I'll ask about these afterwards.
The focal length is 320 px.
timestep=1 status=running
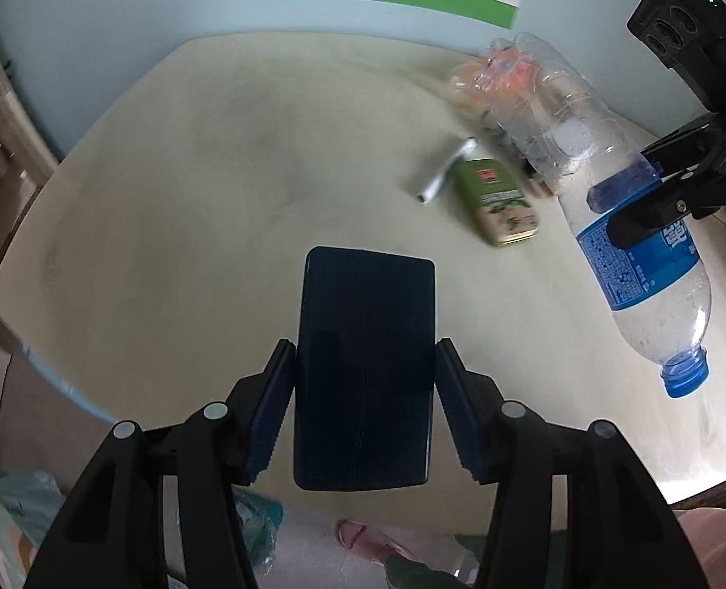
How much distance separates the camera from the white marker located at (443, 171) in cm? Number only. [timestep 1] 32.6
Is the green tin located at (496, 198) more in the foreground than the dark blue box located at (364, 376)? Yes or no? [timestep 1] no
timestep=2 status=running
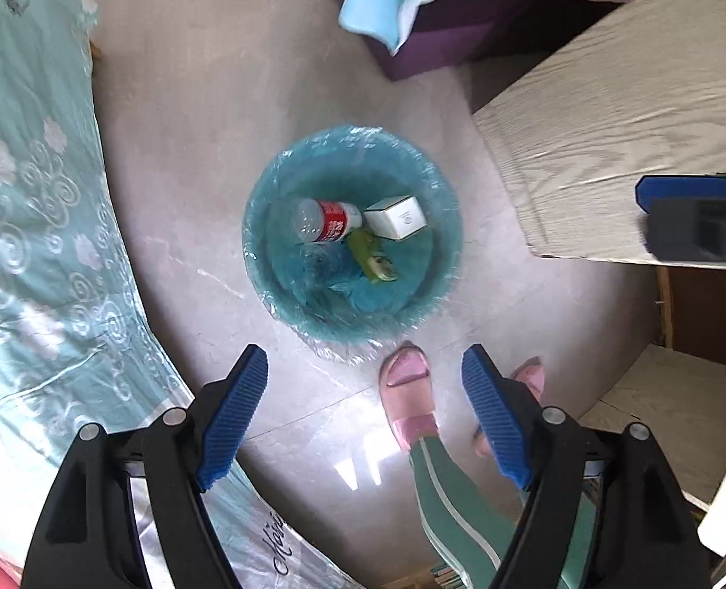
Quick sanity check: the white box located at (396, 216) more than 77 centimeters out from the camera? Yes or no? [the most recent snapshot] no
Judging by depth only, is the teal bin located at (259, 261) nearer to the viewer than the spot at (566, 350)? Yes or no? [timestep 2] yes
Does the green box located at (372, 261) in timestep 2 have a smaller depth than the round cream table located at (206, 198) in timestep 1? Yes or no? no
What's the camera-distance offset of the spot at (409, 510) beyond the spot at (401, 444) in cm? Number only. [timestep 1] 9.5
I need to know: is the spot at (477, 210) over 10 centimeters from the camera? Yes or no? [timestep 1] yes
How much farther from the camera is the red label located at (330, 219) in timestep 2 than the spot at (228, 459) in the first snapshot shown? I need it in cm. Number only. 37.3
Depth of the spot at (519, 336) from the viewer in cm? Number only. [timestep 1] 25.9
